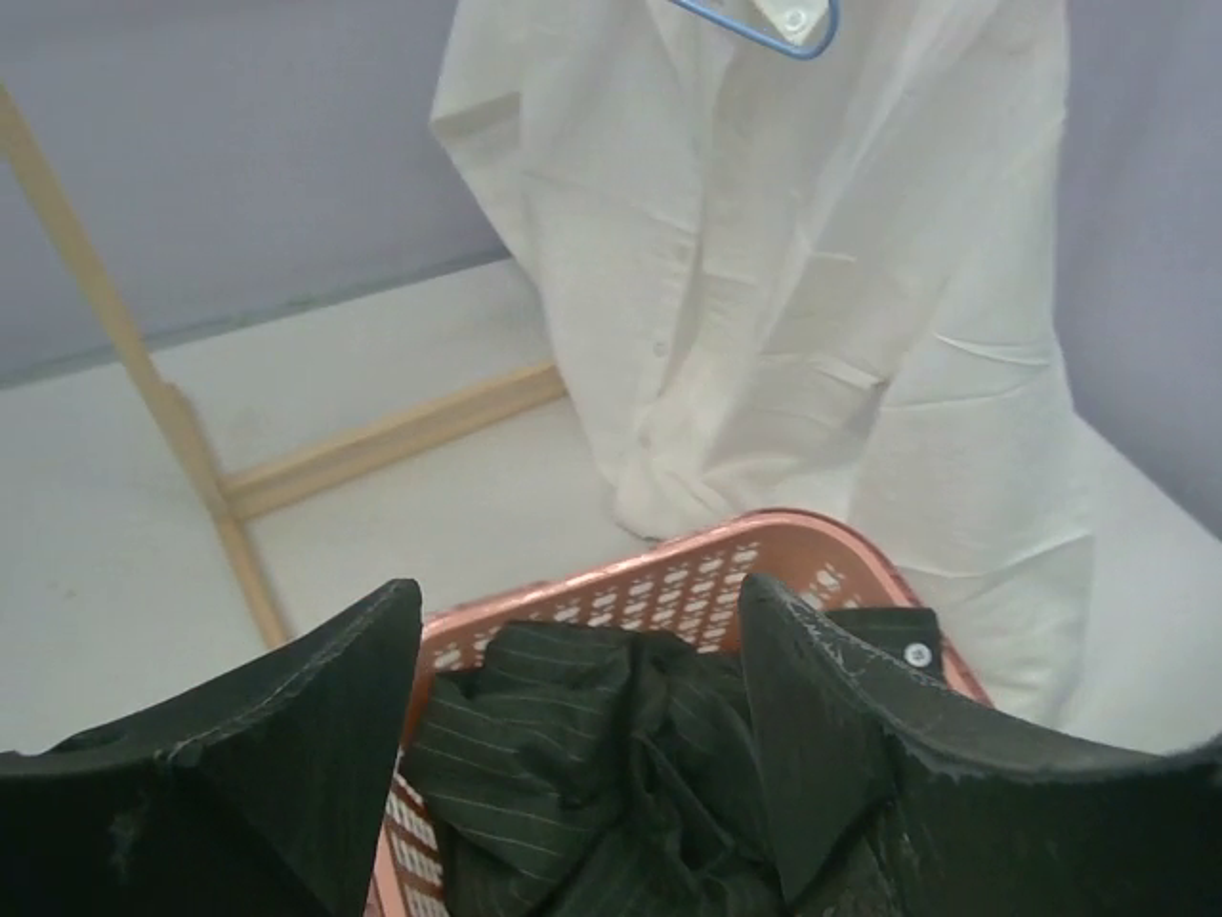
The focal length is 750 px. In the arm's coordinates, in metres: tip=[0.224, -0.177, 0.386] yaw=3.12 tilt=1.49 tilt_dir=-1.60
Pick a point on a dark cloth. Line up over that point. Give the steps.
Dark cloth: pixel (583, 768)
Spot straight below the gripper: (541, 836)
Error right in the image ≈ 0.018 m
Error up in the image ≈ 0.030 m
Image right, in the arm's axes = (cos(yaw), sin(yaw)) = (cos(3.12), sin(3.12)) = (-1.000, 0.022)
Image up, in the arm's axes = (-sin(yaw), cos(yaw)) = (-0.022, -1.000)
Move = error right × image right + error up × image up = 0.018 × (-1.000, 0.022) + 0.030 × (-0.022, -1.000) = (-0.019, -0.030) m
New position = tip + move = (0.224, -0.177) + (-0.019, -0.030) = (0.205, -0.207) m
Distance to move = √((-0.019)² + (-0.030)²) = 0.036 m
Already lined up (within 0.02 m)? 0.036 ≥ 0.02, so no
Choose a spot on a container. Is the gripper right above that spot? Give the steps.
Container: pixel (680, 587)
Spot straight below the gripper: (541, 836)
Error right in the image ≈ 0.073 m
Error up in the image ≈ 0.138 m
Image right, in the arm's axes = (cos(yaw), sin(yaw)) = (cos(3.12), sin(3.12)) = (-1.000, 0.022)
Image up, in the arm's axes = (-sin(yaw), cos(yaw)) = (-0.022, -1.000)
Move = error right × image right + error up × image up = 0.073 × (-1.000, 0.022) + 0.138 × (-0.022, -1.000) = (-0.076, -0.136) m
New position = tip + move = (0.224, -0.177) + (-0.076, -0.136) = (0.148, -0.313) m
Distance to move = √((-0.076)² + (-0.136)²) = 0.156 m
Lined up (within 0.02 m)? 0.156 ≥ 0.02, so no
